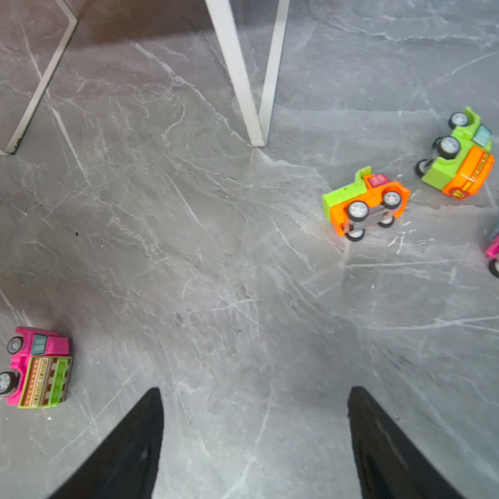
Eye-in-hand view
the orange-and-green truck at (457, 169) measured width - 3.6 centimetres.
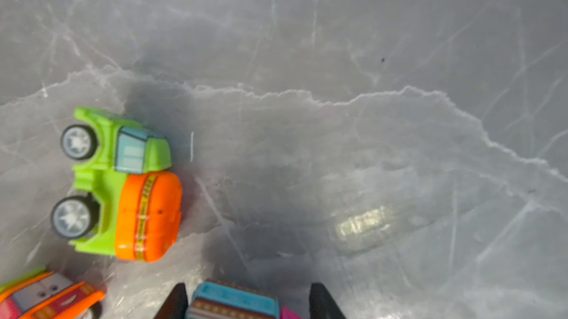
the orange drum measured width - 2.1 centimetres.
